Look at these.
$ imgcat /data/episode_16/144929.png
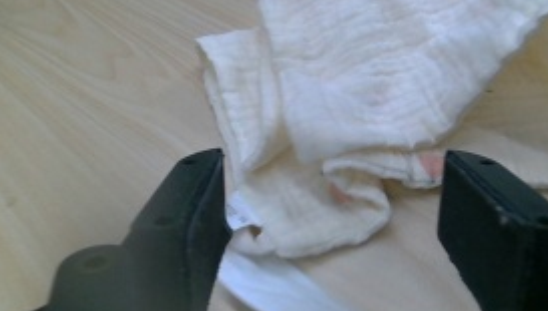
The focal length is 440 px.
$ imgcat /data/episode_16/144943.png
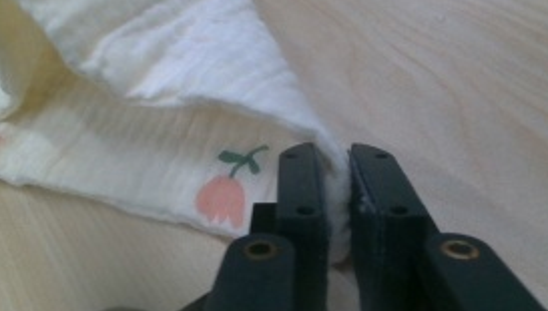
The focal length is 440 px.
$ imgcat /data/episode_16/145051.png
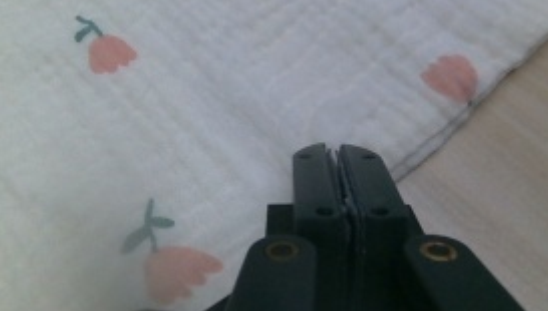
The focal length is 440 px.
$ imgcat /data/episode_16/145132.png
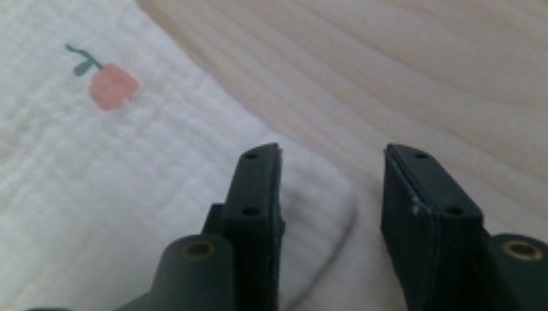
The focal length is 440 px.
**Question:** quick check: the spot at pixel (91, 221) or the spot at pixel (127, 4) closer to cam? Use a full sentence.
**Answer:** Of the two, the spot at pixel (91, 221) and the spot at pixel (127, 4), the one nearest the camera is the spot at pixel (91, 221).

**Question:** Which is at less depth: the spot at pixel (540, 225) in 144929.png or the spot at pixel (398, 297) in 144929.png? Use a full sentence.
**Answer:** The nearer to the camera, of the spot at pixel (540, 225) in 144929.png and the spot at pixel (398, 297) in 144929.png, is the spot at pixel (540, 225) in 144929.png.

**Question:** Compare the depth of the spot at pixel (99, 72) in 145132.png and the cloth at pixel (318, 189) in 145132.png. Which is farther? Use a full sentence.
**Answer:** Measured from the camera, the farther of the spot at pixel (99, 72) in 145132.png and the cloth at pixel (318, 189) in 145132.png is the spot at pixel (99, 72) in 145132.png.

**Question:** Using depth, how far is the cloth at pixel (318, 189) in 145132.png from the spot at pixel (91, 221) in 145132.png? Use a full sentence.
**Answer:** The vector from the cloth at pixel (318, 189) in 145132.png to the spot at pixel (91, 221) in 145132.png has a length of 6.3 cm.

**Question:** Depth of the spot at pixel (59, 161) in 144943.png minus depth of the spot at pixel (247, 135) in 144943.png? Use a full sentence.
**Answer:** The spot at pixel (59, 161) in 144943.png is more remote from the camera than the spot at pixel (247, 135) in 144943.png by 2.3 cm.

